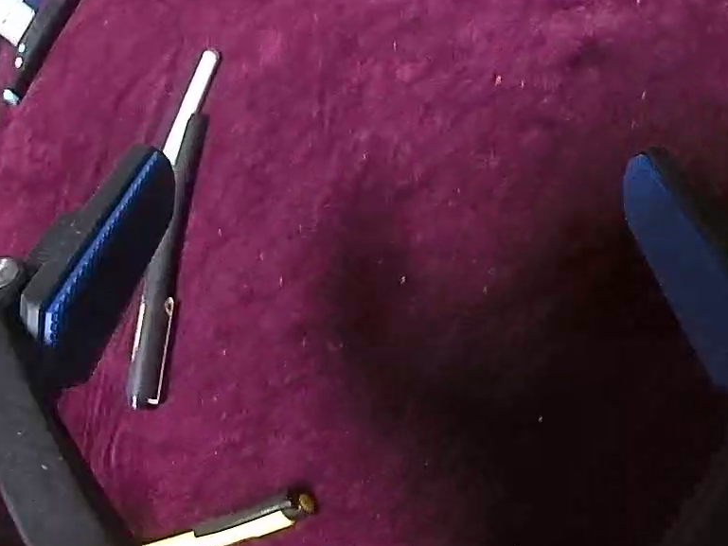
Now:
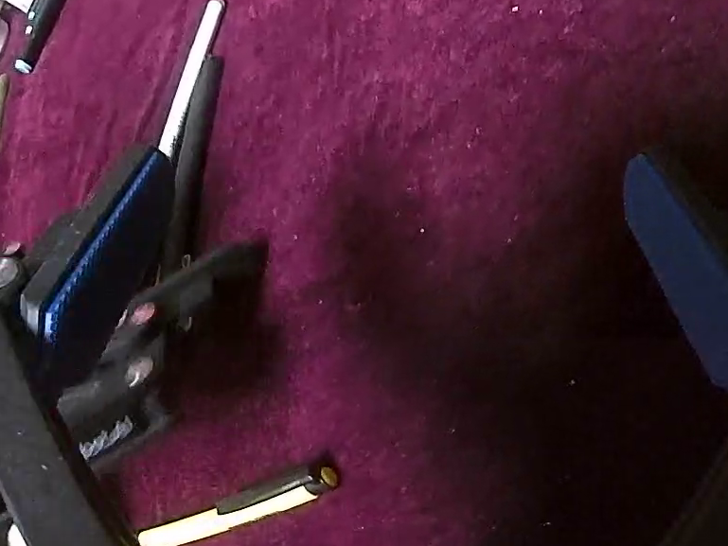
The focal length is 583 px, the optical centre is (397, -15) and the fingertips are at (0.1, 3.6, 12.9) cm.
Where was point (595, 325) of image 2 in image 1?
[564, 368]
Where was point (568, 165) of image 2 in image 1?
[543, 224]
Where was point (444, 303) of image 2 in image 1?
[423, 346]
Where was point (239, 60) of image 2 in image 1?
[231, 113]
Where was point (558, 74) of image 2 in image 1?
[535, 141]
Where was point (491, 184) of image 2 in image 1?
[471, 239]
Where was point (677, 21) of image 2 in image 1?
[647, 97]
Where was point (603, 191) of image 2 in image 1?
[575, 248]
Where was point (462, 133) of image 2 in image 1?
[444, 192]
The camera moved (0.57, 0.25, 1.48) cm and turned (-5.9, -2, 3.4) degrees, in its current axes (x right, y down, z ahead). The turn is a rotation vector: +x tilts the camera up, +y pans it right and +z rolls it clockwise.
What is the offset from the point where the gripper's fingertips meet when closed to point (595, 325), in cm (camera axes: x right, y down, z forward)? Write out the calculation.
Same point in image 1: (564, 368)
Lens distortion: too large to triangulate
Depth by eye ≈ 11.5 cm
Right of the camera ≈ 4.7 cm
Down from the camera ≈ 8.1 cm
From the fingertips = (right, down, depth) - fingertips = (4.7, 8.1, 11.5) - (0.1, 3.6, 12.9) = (4.6, 4.5, -1.4) cm
Between the fingers? no
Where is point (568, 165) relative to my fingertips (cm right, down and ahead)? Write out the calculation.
Same point in image 1: (543, 224)
Lens distortion: too large to triangulate
Depth by eye ≈ 14.5 cm
Right of the camera ≈ 4.5 cm
Down from the camera ≈ 4.8 cm
From the fingertips = (right, down, depth) - fingertips = (4.5, 4.8, 14.5) - (0.1, 3.6, 12.9) = (4.4, 1.2, 1.6) cm
Between the fingers? maybe
